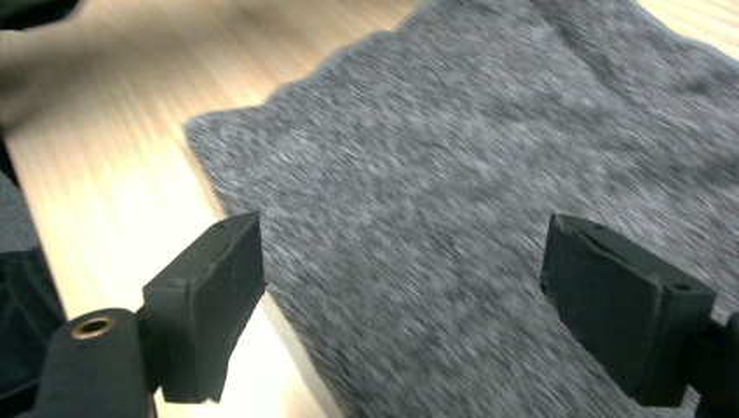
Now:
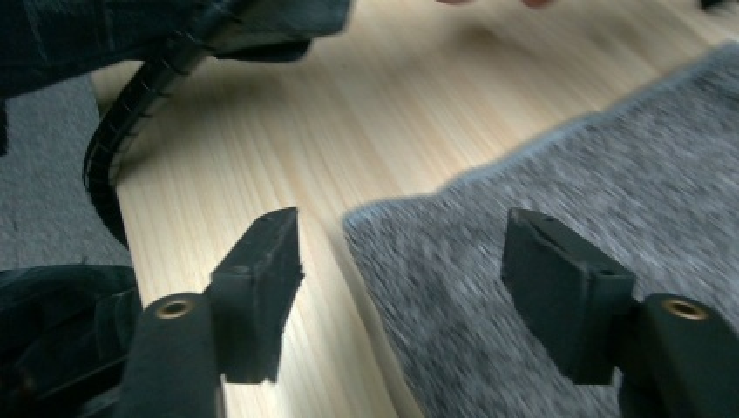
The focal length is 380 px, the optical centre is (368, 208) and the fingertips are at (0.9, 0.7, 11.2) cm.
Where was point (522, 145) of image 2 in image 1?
[326, 59]
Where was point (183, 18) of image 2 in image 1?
out of view
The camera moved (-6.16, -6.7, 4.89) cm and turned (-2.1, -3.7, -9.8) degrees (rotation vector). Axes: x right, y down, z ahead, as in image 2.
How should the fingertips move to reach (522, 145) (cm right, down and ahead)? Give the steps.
Match in image 1: (326, 59)
Lens distortion: small
Corrected for the turn = (326, 59) rotated by (2.1, 3.7, 9.8) degrees = (378, 40)
Parallax in x = 378 - 522 = -144 px
Pixels from centre = 378 - 368 = 10 px
Depth = (focal length * move right - pixels from centre * move ahead) / parallax = (380 * (-6.16) - 10 * 4.89) / (-144) = (-2340.8 - 48.9) / (-144) = -2389.7 / (-144) = 16.6 cm
Right of the camera = (x - centre x) * depth / focal length = (522 - 368) * 16.6 / 380 = 6.7 cm
Down from the camera = (y - centre y) * depth / focal length = (145 - 208) * 16.6 / 380 = -2.8 cm
From the fingertips = (right, down, depth) - fingertips = (6.7, -2.8, 16.6) - (0.9, 0.7, 11.2) = (5.8, -3.5, 5.4) cm
Would the fingertips close on that exact spot? no
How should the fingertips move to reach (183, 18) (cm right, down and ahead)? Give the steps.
Match in image 1: out of view, so can't triangulate
Estimated depth ~ 12.1 cm
Right of the camera = (x - centre x) * depth / focal length = (183 - 368) * 12.1 / 380 = -5.9 cm
Down from the camera = (y - centre y) * depth / focal length = (18 - 208) * 12.1 / 380 = -6.0 cm
From the fingertips = (right, down, depth) - fingertips = (-5.9, -6.0, 12.1) - (0.9, 0.7, 11.2) = (-6.8, -6.7, 0.9) cm
Would the fingertips close on that exact spot? no
